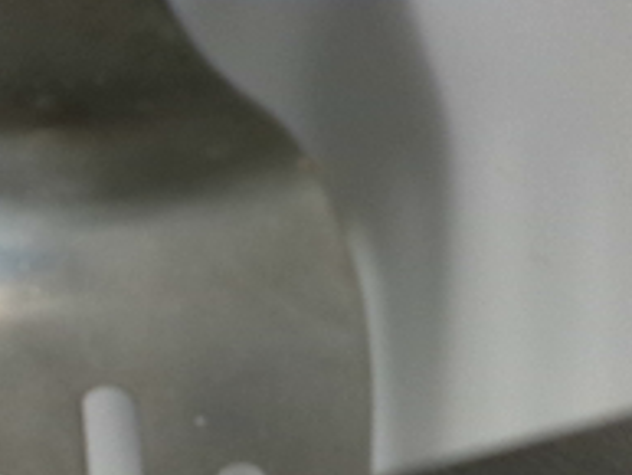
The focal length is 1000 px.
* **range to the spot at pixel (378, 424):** 0.137 meters
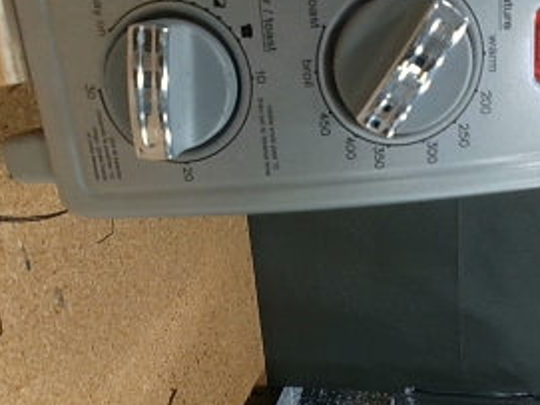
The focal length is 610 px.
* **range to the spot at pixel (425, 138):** 0.164 meters
